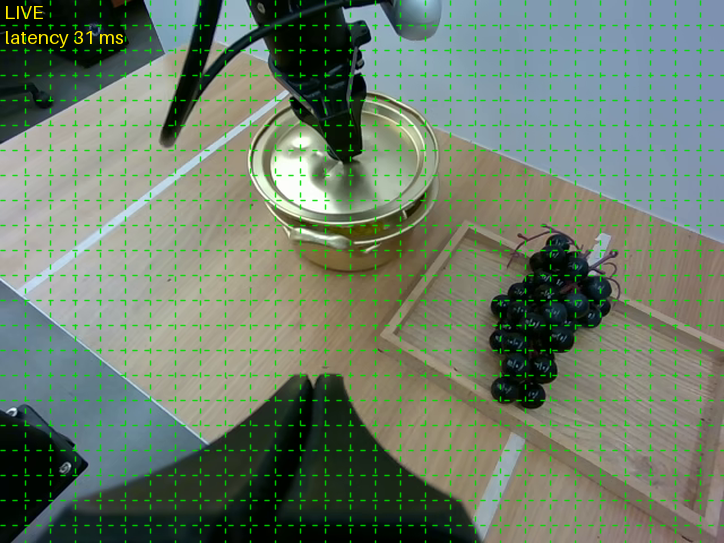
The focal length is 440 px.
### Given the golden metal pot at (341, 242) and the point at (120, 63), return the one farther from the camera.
point at (120, 63)

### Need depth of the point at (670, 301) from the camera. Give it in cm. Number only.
41.8

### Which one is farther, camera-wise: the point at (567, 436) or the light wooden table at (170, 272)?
light wooden table at (170, 272)

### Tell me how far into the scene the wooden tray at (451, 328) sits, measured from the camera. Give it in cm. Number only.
38.7

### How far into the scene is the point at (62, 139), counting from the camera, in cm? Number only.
54.5

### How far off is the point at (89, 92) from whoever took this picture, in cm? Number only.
188.4

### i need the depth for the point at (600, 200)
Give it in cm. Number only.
49.6

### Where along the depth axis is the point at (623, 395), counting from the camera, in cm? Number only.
35.4

